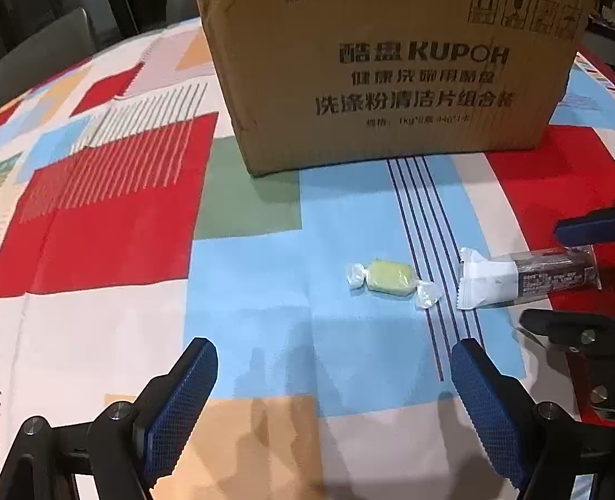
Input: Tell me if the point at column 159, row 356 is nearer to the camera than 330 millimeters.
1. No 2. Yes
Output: 2. Yes
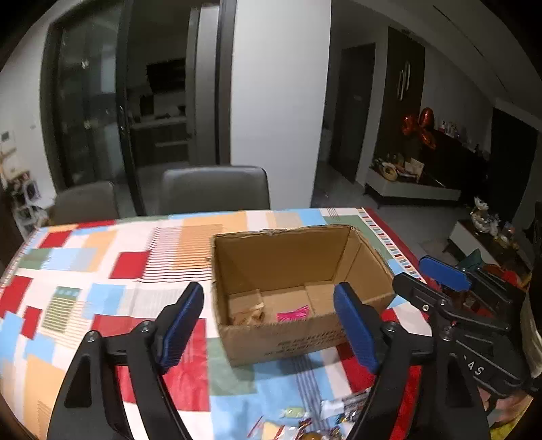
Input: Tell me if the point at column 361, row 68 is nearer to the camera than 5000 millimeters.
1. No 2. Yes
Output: 2. Yes
